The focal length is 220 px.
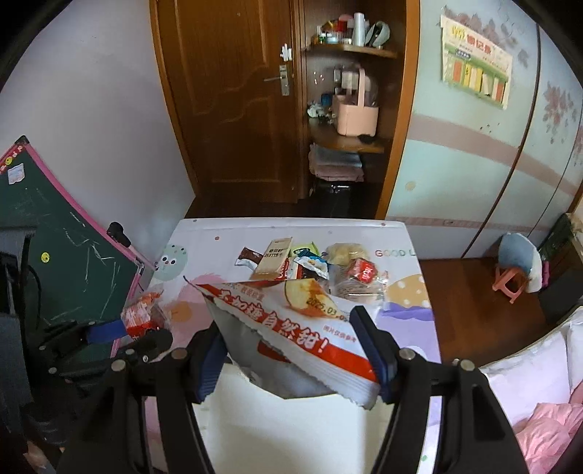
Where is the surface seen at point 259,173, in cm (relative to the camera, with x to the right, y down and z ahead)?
(-23.0, -55.4, 152.0)

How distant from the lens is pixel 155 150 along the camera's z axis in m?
1.088

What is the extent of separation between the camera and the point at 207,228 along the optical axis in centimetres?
59.0

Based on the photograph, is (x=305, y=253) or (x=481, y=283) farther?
(x=481, y=283)

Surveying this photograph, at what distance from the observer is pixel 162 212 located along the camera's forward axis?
1253 mm

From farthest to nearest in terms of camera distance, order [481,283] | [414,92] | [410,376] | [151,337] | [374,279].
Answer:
[481,283], [414,92], [374,279], [151,337], [410,376]

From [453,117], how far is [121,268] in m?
1.340

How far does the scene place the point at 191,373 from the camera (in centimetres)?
6.7

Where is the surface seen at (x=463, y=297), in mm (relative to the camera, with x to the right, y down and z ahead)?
(1106, 297, 1105)

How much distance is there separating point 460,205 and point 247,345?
1278 mm

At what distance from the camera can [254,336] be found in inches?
3.39

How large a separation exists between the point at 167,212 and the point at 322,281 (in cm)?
127.5

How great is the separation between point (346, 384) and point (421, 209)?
113.1cm

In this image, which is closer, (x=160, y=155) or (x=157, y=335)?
(x=157, y=335)

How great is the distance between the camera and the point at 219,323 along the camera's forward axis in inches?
3.62

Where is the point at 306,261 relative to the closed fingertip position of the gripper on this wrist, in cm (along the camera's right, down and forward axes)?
(2.9, -1.5, 32.9)

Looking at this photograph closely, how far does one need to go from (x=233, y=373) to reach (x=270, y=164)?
4.552 feet

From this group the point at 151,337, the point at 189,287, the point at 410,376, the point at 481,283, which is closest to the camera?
the point at 410,376

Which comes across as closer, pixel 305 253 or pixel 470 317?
pixel 305 253

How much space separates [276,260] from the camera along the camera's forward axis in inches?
18.42

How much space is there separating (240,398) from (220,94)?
4.784ft

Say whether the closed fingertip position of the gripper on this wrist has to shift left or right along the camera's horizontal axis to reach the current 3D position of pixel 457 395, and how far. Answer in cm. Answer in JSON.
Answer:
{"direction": "right", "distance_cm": 5.8}

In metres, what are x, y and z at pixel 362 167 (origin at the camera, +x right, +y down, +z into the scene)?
(0.384, -0.456, 1.121)

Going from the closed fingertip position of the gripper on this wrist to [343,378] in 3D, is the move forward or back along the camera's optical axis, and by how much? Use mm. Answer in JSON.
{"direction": "back", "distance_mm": 59}

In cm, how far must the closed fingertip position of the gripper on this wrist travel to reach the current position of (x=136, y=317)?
13.4

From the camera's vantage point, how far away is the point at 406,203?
37.47 inches

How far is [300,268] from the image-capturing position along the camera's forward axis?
456 millimetres
